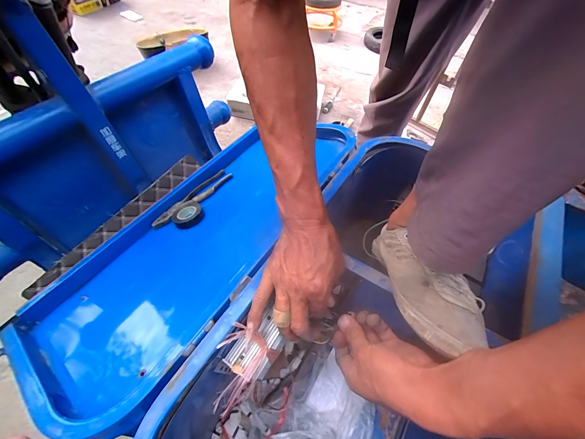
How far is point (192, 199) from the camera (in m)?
0.56
